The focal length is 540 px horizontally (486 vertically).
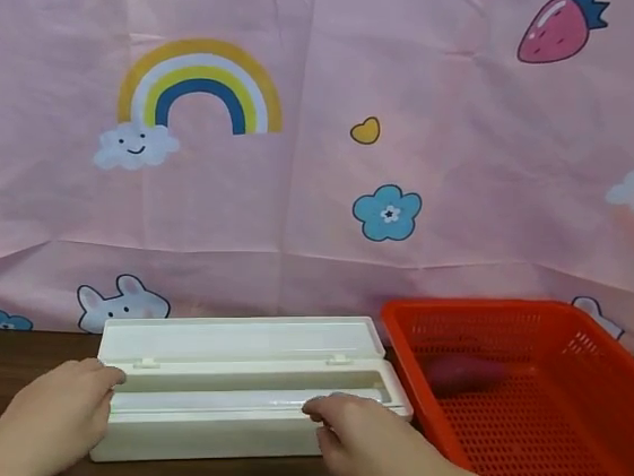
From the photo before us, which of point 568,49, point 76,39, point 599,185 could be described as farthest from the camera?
point 599,185

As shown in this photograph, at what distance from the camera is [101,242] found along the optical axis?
67.8 cm

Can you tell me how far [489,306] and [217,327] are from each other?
35.4 cm

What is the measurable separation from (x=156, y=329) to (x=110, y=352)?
0.196 feet

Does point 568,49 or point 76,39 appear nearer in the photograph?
point 76,39

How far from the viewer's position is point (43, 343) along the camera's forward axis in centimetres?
71.9

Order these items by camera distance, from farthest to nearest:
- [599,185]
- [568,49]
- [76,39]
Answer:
[599,185] > [568,49] > [76,39]

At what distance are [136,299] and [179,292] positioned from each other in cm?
6.3

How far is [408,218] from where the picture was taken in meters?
0.68

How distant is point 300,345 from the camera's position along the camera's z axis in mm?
658

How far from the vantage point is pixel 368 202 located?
2.170 feet

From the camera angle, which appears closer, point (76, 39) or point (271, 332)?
point (76, 39)

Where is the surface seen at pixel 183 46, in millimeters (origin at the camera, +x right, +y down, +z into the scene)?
(-143, -226, 569)

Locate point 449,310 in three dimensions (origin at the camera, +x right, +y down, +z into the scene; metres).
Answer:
(0.165, 0.103, 0.722)

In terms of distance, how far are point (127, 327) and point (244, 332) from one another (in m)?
0.14

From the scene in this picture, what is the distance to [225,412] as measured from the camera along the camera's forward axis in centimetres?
54.1

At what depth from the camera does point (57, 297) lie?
2.316ft

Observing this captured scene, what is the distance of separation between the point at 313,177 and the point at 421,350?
0.977 feet

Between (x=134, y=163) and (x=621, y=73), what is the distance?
1.797 ft

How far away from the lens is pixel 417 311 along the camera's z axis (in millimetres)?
705

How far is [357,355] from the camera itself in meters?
0.65

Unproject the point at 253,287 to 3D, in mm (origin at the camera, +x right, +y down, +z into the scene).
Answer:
(-87, 75, 731)
